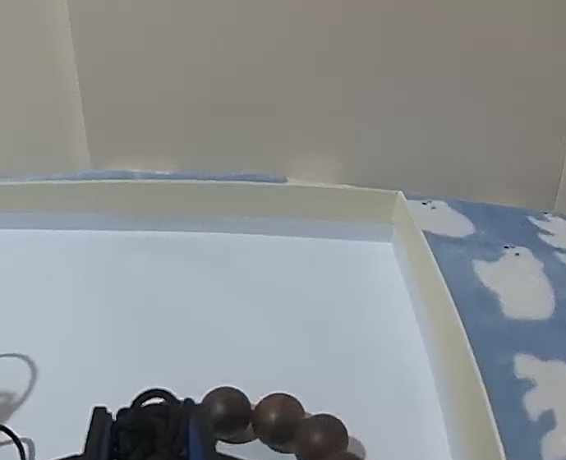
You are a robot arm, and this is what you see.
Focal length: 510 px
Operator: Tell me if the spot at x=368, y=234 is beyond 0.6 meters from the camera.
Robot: No.
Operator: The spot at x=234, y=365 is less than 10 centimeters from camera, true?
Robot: No.
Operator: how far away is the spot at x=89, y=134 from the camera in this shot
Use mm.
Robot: Roughly 362 millimeters.
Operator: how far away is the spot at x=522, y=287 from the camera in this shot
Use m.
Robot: Roughly 0.28 meters.
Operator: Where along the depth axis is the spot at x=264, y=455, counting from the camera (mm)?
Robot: Roughly 171 millimeters.
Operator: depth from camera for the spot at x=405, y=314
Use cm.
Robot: Roughly 25 centimeters.
